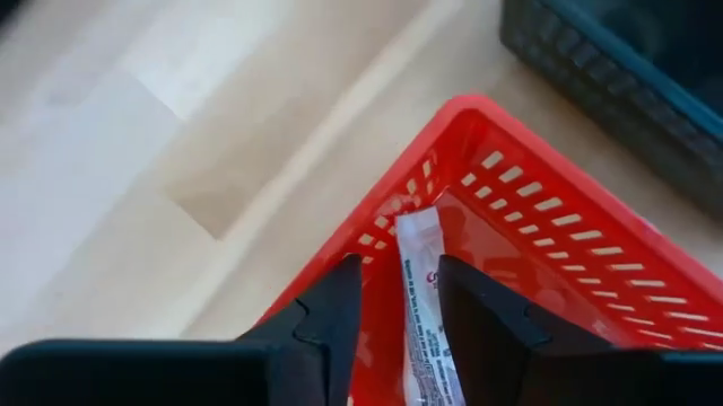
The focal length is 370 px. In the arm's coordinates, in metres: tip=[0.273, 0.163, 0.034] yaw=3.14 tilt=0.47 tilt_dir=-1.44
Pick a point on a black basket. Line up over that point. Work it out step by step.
Black basket: pixel (601, 72)
Going straight down, the gripper lands at: (398, 269)
Offset right in the picture ≈ 0.061 m
Offset up in the picture ≈ 0.058 m
Picture right, in the arm's axes = (cos(yaw), sin(yaw)) = (cos(3.14), sin(3.14)) = (-1.000, 0.002)
Picture up, in the arm's axes = (-sin(yaw), cos(yaw)) = (-0.002, -1.000)
Move = offset right × picture right + offset up × picture up = 0.061 × (-1.000, 0.002) + 0.058 × (-0.002, -1.000) = (-0.061, -0.058) m
New position = tip + move = (0.273, 0.163) + (-0.061, -0.058) = (0.212, 0.105) m
Length of the move = √((-0.061)² + (-0.058)²) = 0.084 m
Already lined up (within 0.02 m)? 0.084 ≥ 0.02, so no
